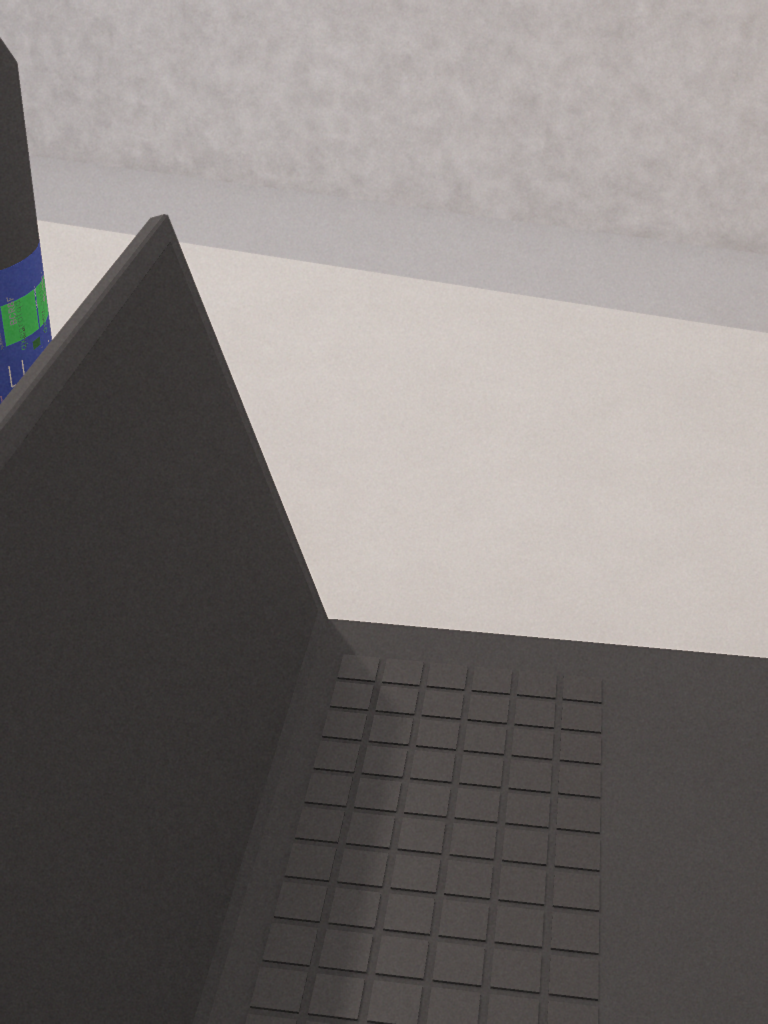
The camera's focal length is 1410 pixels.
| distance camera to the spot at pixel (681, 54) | 3463 millimetres |
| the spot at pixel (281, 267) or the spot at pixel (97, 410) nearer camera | The spot at pixel (97, 410) |
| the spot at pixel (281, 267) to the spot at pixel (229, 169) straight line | 3159 millimetres |
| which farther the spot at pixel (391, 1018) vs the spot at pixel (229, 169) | The spot at pixel (229, 169) |
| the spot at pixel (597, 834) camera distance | 522 millimetres |
